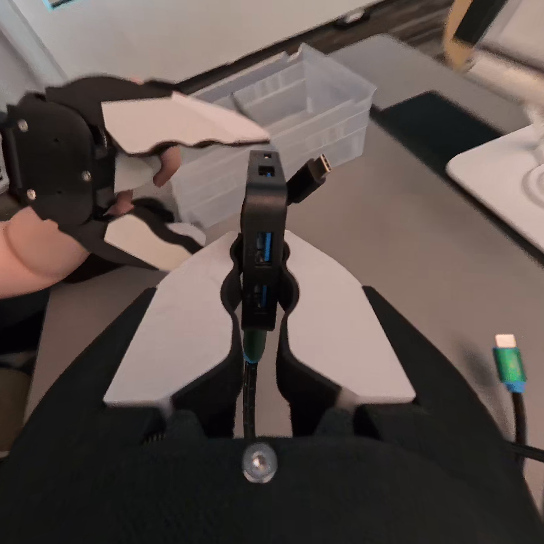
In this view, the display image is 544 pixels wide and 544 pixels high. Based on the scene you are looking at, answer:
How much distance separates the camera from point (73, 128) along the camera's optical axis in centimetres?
16.0

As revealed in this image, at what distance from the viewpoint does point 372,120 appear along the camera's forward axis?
49.9 centimetres

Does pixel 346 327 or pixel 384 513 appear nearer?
pixel 384 513

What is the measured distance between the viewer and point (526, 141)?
0.396m

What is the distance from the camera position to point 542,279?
305 mm

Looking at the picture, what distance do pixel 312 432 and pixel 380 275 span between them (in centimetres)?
17.6

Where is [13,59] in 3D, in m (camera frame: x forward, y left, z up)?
(1.889, 1.741, 1.432)

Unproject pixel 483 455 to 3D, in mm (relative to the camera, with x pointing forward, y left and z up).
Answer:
(58, -38, -33)

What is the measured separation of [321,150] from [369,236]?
0.464 feet

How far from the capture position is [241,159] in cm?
37.1

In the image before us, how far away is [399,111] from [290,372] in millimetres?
556

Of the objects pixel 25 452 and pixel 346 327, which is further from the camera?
pixel 346 327

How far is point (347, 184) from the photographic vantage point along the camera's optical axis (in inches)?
17.00

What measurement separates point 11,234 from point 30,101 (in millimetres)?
291

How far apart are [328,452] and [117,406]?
4.3 cm

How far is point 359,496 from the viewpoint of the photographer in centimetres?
4.9

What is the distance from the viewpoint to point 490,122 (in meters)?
0.434

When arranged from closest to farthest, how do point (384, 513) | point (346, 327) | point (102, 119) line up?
point (384, 513) → point (346, 327) → point (102, 119)

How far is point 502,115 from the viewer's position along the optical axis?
43.6 cm

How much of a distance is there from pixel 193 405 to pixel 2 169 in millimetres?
191

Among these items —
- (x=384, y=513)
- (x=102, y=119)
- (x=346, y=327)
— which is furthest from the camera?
(x=102, y=119)

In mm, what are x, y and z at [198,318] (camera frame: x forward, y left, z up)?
(84, 20, -13)
